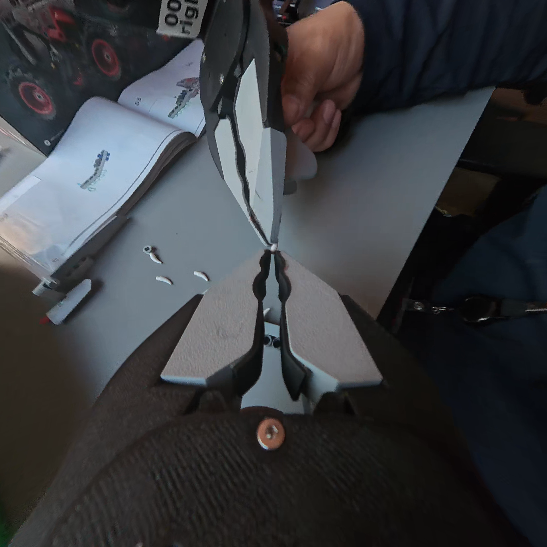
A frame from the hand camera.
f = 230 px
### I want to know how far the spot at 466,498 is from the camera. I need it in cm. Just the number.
4.3

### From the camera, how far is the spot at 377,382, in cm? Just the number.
6.4

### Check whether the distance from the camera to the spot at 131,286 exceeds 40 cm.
nope

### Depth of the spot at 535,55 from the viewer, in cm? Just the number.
22.6

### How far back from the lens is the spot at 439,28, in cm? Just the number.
18.9

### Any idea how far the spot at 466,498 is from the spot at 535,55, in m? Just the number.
0.385

